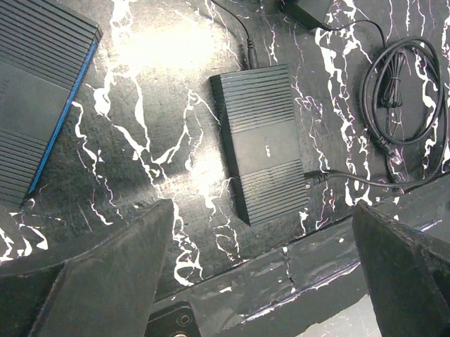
How far would the fingers have to move in a straight line to touch the black adapter at (312, 19)?
8.3 in
From the tips of the fingers, how far is it to the black TP-LINK switch at (252, 91)?
5.6 in
